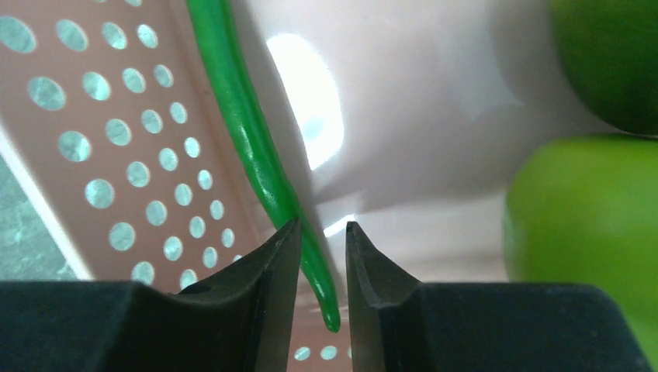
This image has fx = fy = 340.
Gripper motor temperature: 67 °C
For alignment with the green apple @ (582, 232), what lateral step should the arm take? Roughly is fine. Right by 69 millimetres
In which direction and by how much should the end effector translate sideways to align with the green chili @ (248, 132)? Roughly is fine. Left by 30 millimetres
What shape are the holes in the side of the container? Round
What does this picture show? A gripper's two black fingers reach toward a long, thin green item in a pale basket with holes in its sides, with rounder green items on the right.
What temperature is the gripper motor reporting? The gripper motor is reporting 67 °C.
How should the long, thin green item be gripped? Close the fingers gently across its narrow width so it isn't crushed.
